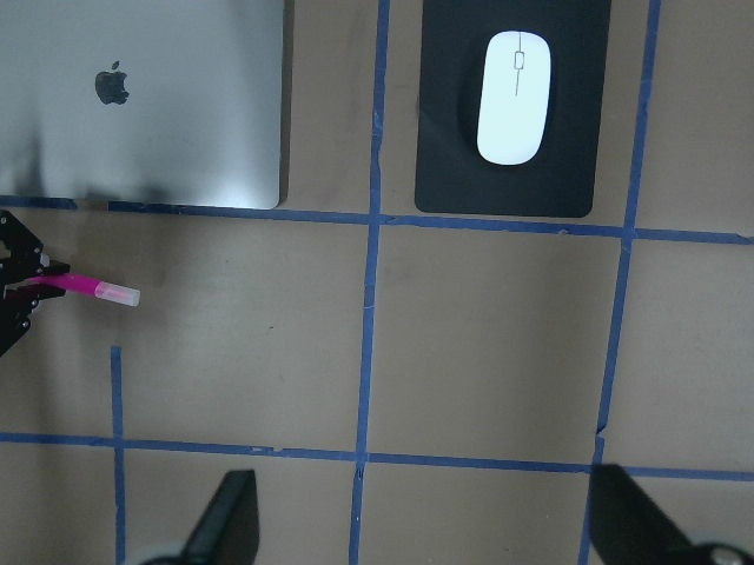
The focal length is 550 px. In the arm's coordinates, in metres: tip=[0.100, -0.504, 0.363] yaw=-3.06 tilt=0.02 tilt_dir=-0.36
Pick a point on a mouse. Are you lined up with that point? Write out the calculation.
Mouse: at (514, 100)
Where the gripper would land: (398, 302)
Error right in the picture ≈ 0.103 m
Error up in the picture ≈ 0.179 m
Picture right, in the arm's axes = (cos(yaw), sin(yaw)) = (cos(-3.06), sin(-3.06)) = (-0.997, -0.082)
Picture up, in the arm's axes = (-sin(yaw), cos(yaw)) = (0.082, -0.997)
Move = error right × picture right + error up × picture up = 0.103 × (-0.997, -0.082) + 0.179 × (0.082, -0.997) = (-0.088, -0.187) m
Goal = tip + move = (0.100, -0.504) + (-0.088, -0.187) = (0.012, -0.691) m
Length of the move = √((-0.088)² + (-0.187)²) = 0.207 m
Lined up (within 0.02 m)? 0.207 ≥ 0.02, so no
